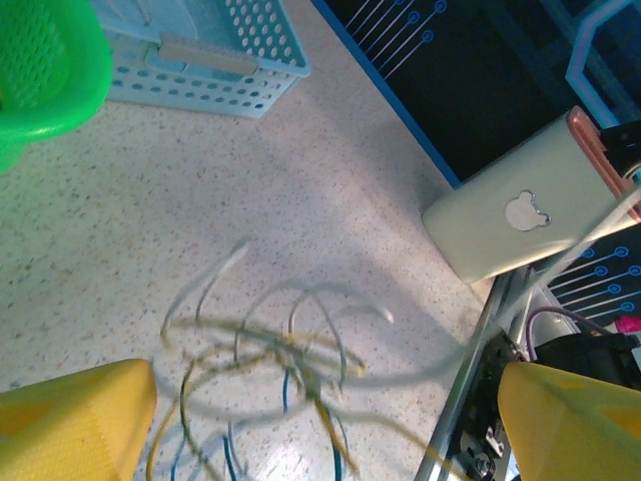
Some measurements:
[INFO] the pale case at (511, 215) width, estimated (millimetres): 122
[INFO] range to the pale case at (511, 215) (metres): 0.448
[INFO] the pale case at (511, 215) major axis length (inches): 8.1
